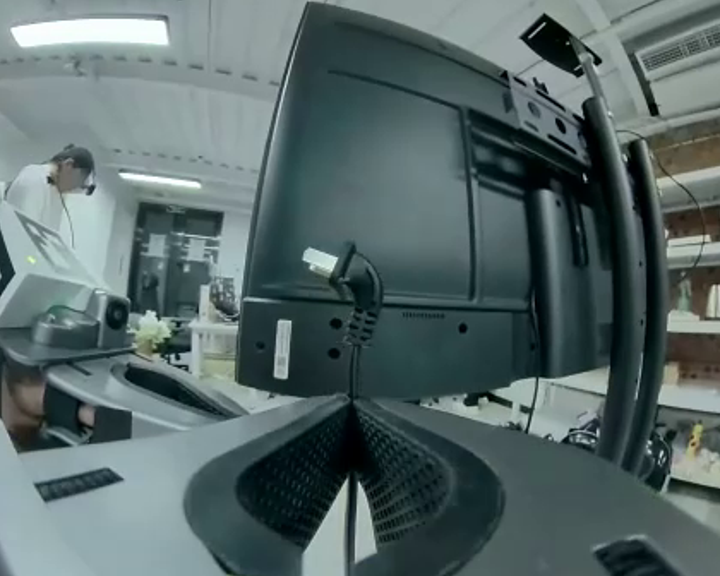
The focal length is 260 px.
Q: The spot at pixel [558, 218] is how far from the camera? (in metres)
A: 0.365 m.
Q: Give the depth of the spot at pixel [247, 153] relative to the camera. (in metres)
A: 2.995 m.
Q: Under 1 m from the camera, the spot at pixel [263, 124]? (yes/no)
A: No.
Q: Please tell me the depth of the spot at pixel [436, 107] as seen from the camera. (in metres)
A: 0.357 m.
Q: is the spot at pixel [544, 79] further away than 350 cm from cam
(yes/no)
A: No.
